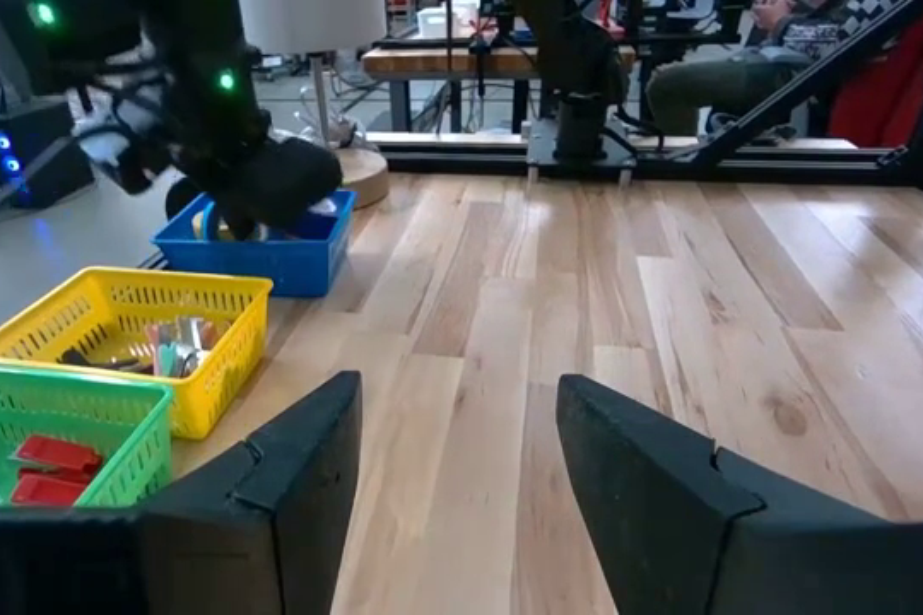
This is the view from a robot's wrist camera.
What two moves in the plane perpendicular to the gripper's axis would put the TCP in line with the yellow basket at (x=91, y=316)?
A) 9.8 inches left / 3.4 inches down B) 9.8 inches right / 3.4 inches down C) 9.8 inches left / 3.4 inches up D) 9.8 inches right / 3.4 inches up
A
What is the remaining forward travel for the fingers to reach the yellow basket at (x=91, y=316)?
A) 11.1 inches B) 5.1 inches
A
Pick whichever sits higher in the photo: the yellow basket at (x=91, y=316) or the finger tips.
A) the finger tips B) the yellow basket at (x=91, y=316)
B
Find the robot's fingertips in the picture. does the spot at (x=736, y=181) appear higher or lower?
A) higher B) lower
A
